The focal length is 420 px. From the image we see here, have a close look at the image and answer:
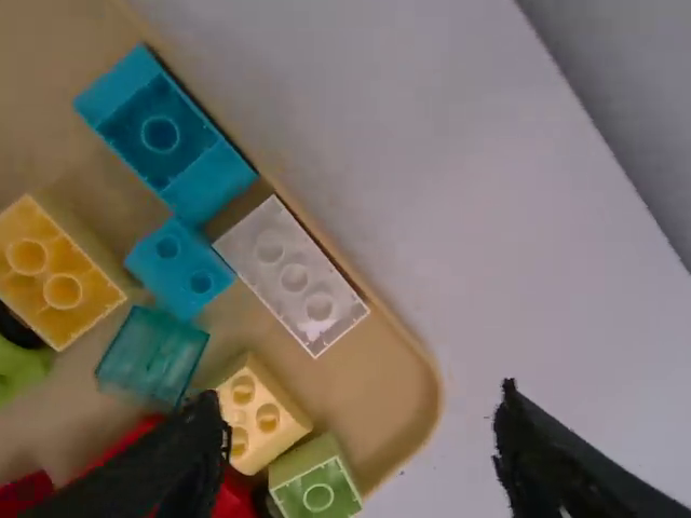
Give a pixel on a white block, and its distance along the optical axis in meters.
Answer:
[289, 277], 0.176 meters

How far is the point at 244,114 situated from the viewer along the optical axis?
17.5 centimetres

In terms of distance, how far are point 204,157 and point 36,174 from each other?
7.1 cm

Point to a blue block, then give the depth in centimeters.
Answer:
(168, 140), 15.3 centimeters

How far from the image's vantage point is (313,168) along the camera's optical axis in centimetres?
18.3

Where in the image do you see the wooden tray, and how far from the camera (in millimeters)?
[416, 433], 207 millimeters

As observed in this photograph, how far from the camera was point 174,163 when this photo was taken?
154 millimetres

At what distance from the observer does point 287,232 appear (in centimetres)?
17.3

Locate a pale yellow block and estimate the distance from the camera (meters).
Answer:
(259, 414), 0.176 meters

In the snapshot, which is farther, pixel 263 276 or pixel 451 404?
pixel 451 404

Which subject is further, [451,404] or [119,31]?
[451,404]

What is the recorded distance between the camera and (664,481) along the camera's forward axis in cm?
24.7

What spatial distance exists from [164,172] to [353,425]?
0.456ft

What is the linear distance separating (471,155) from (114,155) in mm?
153

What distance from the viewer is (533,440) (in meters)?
0.07

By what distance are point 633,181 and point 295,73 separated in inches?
7.46

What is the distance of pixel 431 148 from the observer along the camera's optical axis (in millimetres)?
191

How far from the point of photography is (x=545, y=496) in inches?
3.05

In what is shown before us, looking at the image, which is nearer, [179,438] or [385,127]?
[179,438]

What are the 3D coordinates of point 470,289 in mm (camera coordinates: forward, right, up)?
(205, 56, -13)

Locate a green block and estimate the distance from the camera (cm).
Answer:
(316, 481), 18.2 cm

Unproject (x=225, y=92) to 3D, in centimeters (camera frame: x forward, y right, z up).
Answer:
(17.2, -5.3, 7.0)
